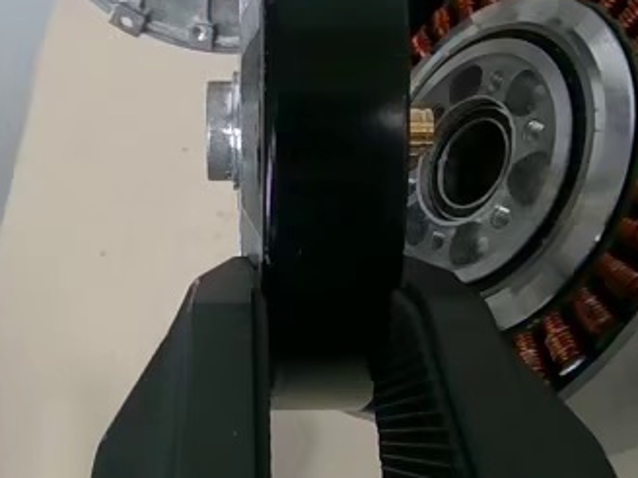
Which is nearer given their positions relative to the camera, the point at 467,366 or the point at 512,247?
the point at 467,366

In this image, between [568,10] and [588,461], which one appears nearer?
[588,461]

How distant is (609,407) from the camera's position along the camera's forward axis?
118 mm

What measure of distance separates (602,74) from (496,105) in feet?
0.066

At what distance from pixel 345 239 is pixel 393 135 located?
12 millimetres

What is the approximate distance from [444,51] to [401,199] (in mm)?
80

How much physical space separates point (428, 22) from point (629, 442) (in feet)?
0.290

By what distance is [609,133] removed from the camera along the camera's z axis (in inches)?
4.67

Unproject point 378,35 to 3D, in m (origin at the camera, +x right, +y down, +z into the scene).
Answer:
(0.006, -0.021, 0.081)

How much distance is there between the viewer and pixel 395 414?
0.081m

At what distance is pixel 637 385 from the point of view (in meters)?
0.116

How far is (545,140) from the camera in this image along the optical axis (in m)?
0.127

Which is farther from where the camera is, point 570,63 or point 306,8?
point 570,63

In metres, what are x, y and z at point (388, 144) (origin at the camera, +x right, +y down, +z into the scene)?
(0.007, -0.010, 0.081)

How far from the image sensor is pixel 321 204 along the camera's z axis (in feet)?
0.264

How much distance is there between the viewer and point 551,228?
0.405ft

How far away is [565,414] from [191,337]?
34 millimetres

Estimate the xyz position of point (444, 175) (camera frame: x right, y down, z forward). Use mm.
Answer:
(23, -12, 148)

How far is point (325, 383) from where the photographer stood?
9.1 cm

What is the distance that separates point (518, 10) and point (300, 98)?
0.076m

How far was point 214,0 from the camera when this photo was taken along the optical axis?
16.9cm
